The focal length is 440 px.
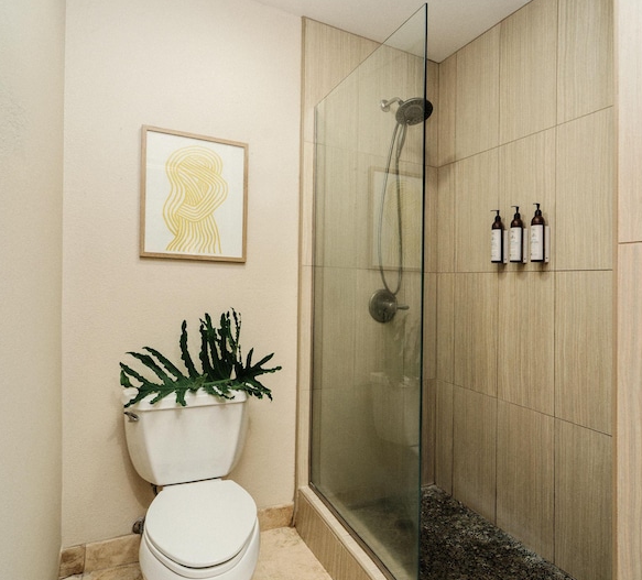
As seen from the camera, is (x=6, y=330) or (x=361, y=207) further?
(x=361, y=207)

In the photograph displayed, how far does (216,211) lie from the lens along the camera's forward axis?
200 cm

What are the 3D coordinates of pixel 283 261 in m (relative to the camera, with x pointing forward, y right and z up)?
(2.18, -0.18, 0.14)

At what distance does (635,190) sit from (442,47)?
1915 millimetres

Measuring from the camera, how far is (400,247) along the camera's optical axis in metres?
1.48

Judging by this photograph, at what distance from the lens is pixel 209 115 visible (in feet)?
6.58

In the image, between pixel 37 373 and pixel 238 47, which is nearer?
pixel 37 373

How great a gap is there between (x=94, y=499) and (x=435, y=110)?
2.64m

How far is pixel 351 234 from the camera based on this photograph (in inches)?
72.6

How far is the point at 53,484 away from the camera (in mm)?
1553

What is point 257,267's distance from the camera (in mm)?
2118

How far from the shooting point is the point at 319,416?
7.07 feet

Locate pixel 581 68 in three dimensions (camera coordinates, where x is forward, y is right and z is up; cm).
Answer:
(180, 107, 91)

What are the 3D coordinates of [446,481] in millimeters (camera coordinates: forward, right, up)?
(2537, 724, -1103)

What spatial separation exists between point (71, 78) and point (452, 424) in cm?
246

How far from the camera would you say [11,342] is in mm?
997

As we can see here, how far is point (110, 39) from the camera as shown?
1.83 metres

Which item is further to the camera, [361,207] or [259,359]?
[259,359]

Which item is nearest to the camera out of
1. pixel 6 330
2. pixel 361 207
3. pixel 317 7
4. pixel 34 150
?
pixel 6 330

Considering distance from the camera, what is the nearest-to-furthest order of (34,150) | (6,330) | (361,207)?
(6,330) → (34,150) → (361,207)

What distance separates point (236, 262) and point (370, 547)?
51.2 inches

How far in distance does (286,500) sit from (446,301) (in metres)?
1.38

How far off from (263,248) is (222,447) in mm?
909
